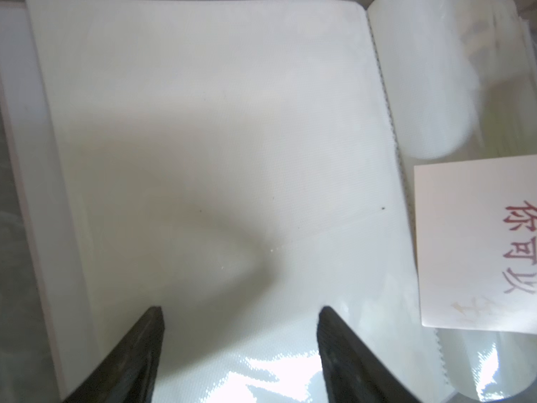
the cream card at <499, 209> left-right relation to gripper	right
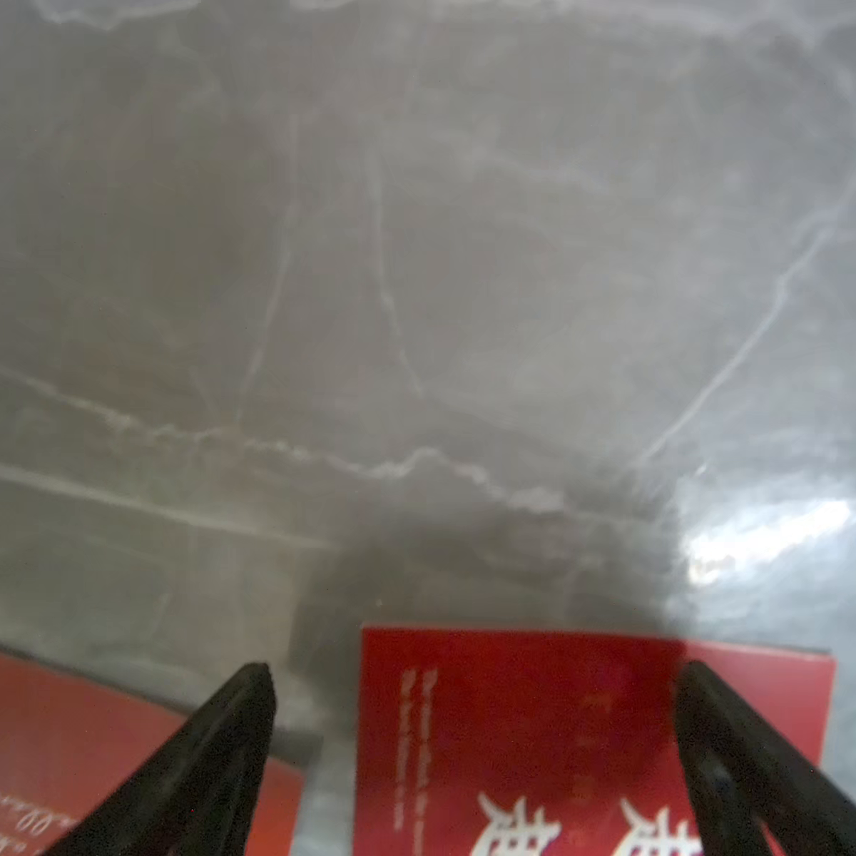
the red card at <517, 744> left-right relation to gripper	right
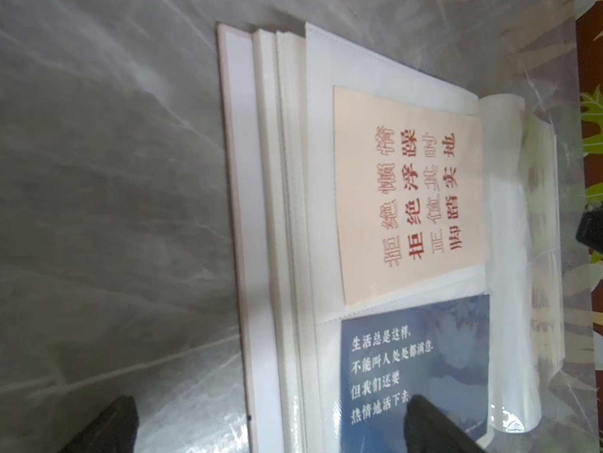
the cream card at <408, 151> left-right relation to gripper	right
